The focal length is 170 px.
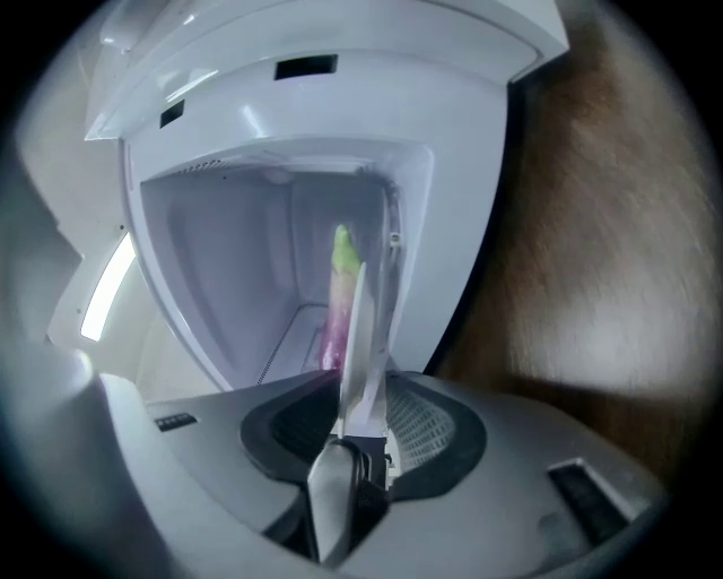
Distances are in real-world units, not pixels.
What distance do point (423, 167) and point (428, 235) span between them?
1.13 inches

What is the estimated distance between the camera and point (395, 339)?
0.331 ft

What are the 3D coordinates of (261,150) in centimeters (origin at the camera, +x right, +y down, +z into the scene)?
(-5.2, -7.0, 6.7)

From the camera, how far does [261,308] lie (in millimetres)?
248

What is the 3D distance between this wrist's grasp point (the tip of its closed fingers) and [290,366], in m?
0.217

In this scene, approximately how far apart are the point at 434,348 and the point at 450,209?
0.085 m

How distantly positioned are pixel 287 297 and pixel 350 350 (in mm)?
284

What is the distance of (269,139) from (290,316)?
1.104 ft

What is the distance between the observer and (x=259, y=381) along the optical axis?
218 mm

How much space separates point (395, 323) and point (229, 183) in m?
0.208

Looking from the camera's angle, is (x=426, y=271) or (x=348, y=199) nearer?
(x=426, y=271)

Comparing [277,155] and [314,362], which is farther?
[314,362]

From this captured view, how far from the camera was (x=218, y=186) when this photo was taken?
0.123m

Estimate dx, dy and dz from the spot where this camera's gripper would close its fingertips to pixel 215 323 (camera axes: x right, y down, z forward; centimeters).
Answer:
(-14.7, -1.3, 3.7)

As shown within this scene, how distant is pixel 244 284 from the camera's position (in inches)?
7.97

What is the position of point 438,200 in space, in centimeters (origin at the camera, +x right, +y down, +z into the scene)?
(3.0, -3.4, 6.0)

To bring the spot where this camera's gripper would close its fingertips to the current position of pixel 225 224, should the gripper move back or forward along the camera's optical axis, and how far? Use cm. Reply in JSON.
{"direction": "forward", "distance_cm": 4.4}

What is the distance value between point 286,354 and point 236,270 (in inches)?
6.79

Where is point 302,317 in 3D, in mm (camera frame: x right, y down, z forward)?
(-134, 69, 365)

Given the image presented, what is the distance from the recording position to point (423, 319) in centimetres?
9.2

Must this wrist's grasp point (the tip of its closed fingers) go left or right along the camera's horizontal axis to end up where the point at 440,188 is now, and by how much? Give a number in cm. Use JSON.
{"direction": "right", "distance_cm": 3.7}

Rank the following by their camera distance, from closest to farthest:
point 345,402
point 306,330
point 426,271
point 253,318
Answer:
point 426,271 < point 345,402 < point 253,318 < point 306,330

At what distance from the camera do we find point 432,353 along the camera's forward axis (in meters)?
0.107

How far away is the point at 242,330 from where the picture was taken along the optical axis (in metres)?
0.195

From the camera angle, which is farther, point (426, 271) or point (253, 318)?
point (253, 318)

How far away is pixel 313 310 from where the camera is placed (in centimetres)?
39.0

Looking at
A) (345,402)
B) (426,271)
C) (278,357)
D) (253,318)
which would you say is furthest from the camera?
(278,357)
